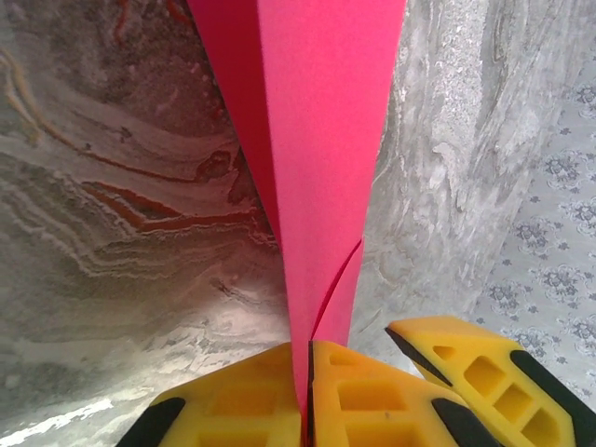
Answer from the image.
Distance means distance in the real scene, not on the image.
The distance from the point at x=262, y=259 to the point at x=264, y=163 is 34 mm.
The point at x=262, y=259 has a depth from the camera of 112 mm.
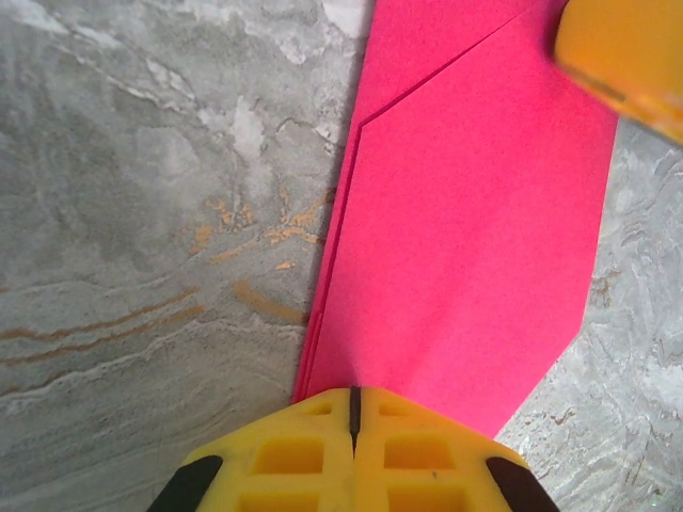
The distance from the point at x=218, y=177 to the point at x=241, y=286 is 20 mm.
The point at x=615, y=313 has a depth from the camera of 158 mm.
